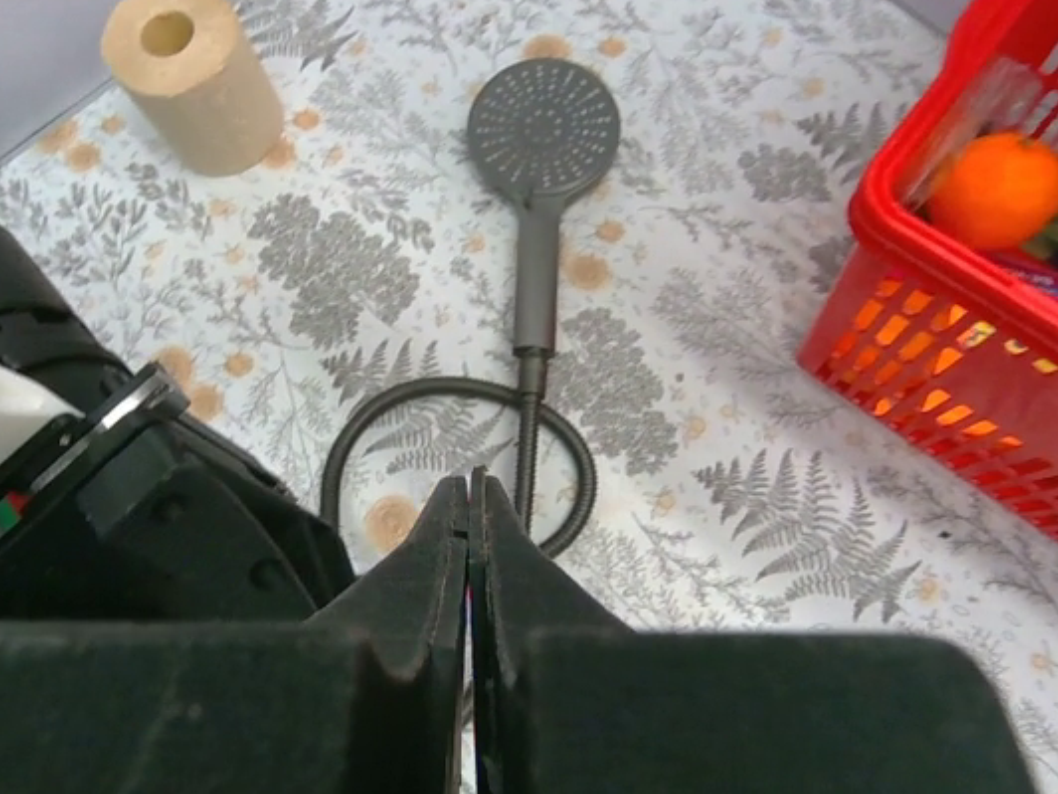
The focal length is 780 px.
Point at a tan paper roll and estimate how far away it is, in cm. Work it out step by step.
Location: (179, 54)
Endpoints: (143, 111), (247, 42)
Size in the image = √((247 − 143)² + (111 − 42)²) = 125 px
Physical size ≈ 9.3 cm
Distance = focal length × physical size / size in the image = 780 × 9.3 / 125 = 58.0 cm
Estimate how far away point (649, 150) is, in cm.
62.5
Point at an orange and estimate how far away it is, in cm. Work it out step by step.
Location: (1001, 190)
Endpoints: (958, 153), (1037, 232)
Size in the image = √((1037 − 958)² + (232 − 153)²) = 112 px
Physical size ≈ 7.1 cm
Distance = focal length × physical size / size in the image = 780 × 7.1 / 112 = 49.4 cm
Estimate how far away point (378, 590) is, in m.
0.091
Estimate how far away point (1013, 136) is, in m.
0.493
